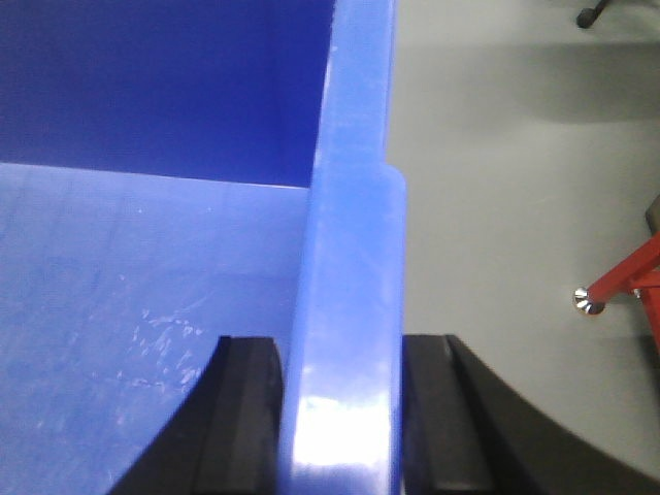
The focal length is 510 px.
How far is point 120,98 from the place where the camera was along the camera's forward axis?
0.243 metres

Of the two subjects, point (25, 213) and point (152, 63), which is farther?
point (25, 213)

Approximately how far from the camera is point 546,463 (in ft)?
0.221

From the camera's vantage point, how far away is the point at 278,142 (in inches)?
10.49

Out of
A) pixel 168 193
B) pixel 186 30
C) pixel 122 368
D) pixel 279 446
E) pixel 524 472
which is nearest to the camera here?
pixel 524 472

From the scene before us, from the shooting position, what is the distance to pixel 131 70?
226mm

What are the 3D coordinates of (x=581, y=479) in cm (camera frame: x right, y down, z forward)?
(3.1, 3.1, 6.4)

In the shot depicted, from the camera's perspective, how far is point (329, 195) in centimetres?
13.5

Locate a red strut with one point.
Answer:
[629,284]

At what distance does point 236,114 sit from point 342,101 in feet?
0.337

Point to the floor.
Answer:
(495, 206)

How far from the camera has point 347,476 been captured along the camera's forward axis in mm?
93

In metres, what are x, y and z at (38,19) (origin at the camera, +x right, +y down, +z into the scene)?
(-0.117, -0.085, 0.206)

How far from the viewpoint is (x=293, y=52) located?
21.5 cm

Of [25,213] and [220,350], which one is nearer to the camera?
[220,350]

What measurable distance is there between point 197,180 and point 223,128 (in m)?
0.055

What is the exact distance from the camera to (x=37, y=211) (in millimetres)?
300

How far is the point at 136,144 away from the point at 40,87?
0.051 meters

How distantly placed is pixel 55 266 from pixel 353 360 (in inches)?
9.31
